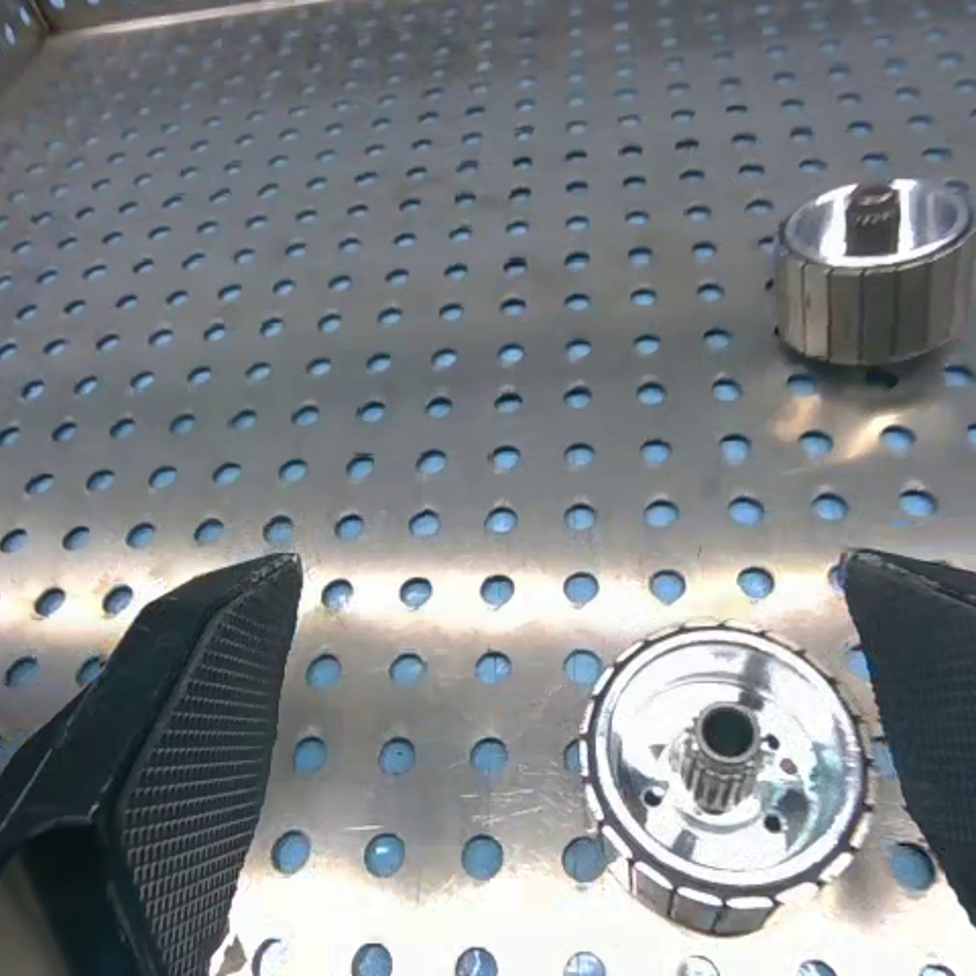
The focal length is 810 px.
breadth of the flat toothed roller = 3.8 cm
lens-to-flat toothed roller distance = 10.3 cm
